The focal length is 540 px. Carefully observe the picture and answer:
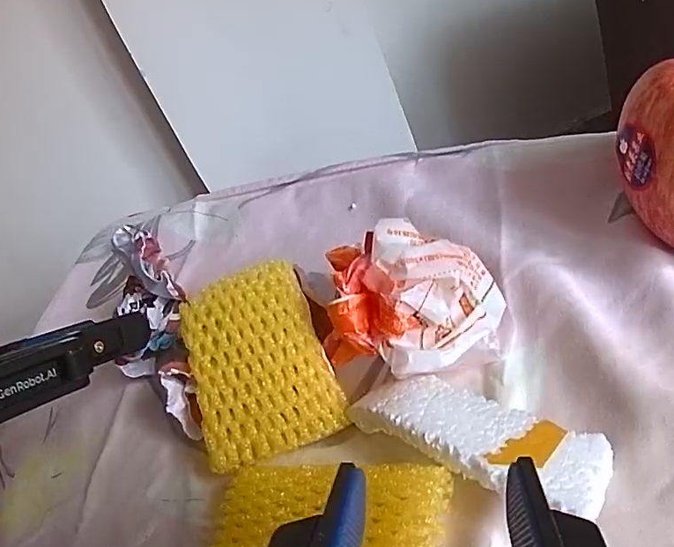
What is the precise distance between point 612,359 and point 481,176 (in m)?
0.129

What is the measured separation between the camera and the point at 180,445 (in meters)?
0.235

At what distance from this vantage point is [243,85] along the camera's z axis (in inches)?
24.78

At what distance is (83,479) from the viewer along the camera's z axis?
24.7cm

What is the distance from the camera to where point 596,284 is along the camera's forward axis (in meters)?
0.199

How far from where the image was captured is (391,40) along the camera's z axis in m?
0.874

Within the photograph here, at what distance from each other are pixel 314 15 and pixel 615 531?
625mm

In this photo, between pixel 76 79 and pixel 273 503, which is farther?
pixel 76 79

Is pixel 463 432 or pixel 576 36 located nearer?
pixel 463 432

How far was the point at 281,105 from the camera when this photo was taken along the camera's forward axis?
656 millimetres

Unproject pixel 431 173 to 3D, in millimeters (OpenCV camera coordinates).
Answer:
(49, -54, 286)

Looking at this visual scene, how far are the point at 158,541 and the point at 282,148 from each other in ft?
1.824

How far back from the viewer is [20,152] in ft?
2.207

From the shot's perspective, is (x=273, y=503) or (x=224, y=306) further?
(x=224, y=306)

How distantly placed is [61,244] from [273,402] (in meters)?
0.699

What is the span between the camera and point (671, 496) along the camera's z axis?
0.421 feet

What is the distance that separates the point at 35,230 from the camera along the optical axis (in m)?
0.737

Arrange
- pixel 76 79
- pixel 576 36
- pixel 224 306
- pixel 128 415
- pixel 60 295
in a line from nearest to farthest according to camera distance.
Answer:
pixel 224 306 → pixel 128 415 → pixel 60 295 → pixel 76 79 → pixel 576 36

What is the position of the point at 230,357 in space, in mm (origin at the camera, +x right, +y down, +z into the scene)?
(-43, 32, 211)

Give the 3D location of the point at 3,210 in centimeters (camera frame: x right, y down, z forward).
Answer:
(-50.8, -10.8, 70.1)

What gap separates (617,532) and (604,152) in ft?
0.609

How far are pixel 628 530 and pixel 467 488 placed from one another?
2.12 inches

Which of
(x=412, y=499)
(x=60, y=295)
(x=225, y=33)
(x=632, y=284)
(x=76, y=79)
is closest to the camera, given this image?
(x=412, y=499)
